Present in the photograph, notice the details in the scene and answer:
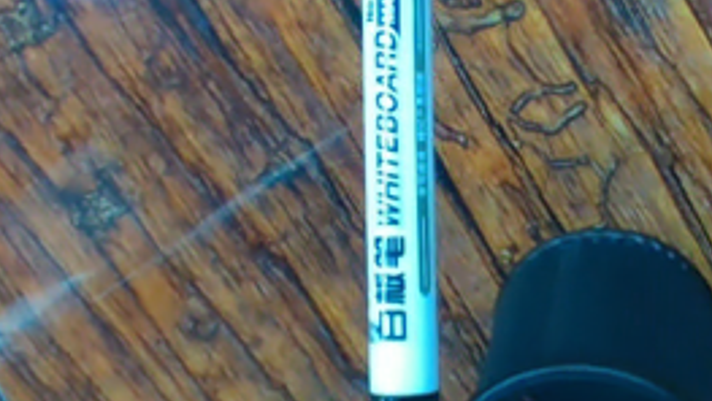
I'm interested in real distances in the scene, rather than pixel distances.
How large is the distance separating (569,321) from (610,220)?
0.215 feet

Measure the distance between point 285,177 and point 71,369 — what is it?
13.3cm

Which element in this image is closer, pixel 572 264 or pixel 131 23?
pixel 572 264

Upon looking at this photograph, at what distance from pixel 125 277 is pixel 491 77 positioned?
17.0 cm

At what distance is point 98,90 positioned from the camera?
0.457 m

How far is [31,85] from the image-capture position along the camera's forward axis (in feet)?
1.519

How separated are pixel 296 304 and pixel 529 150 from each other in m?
0.113

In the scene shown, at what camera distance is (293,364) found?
19.21 inches

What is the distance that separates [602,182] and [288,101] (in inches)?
4.55

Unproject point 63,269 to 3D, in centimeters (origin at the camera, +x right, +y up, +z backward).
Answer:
(-11.5, -2.7, -49.5)

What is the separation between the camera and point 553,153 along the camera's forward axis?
16.68 inches

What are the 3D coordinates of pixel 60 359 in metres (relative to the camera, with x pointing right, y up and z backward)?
(-0.120, -0.064, -0.514)

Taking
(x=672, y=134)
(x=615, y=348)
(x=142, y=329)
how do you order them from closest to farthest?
(x=615, y=348) → (x=672, y=134) → (x=142, y=329)

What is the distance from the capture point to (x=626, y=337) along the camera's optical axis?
0.365m

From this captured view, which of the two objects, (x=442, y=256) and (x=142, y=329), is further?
(x=142, y=329)

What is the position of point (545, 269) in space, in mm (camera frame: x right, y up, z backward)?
(65, -24, -421)

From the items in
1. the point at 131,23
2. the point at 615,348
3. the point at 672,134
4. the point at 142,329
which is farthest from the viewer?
the point at 142,329

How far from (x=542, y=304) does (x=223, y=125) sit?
5.38 inches

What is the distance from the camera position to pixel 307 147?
44.6 cm

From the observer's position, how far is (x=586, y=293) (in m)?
0.393

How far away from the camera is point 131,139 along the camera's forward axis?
0.463 m

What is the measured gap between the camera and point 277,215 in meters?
0.461
